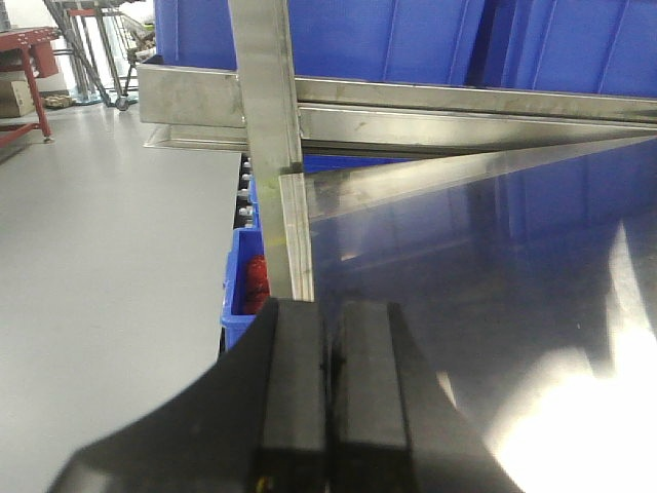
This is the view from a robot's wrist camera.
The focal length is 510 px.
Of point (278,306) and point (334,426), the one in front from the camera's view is point (334,426).
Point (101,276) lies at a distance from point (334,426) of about 191.3 cm.
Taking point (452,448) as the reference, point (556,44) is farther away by 59.5 cm.
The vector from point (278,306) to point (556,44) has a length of 68.8 cm.
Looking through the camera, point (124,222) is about 222.8 cm away.
